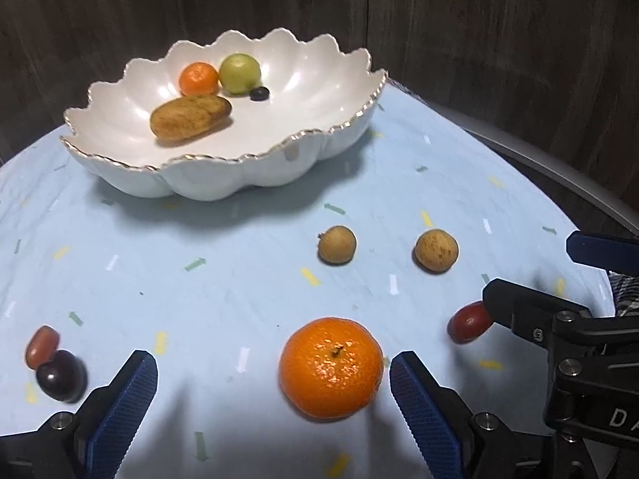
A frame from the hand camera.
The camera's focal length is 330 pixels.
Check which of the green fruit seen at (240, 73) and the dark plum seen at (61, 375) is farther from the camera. green fruit
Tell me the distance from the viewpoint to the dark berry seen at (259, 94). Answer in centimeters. 31.8
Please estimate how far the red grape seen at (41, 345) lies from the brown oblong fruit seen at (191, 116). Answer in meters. 0.220
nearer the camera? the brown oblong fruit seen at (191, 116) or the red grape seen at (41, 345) red grape
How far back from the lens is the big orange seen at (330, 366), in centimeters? 12.7
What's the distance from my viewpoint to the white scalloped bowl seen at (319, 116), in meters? 0.290
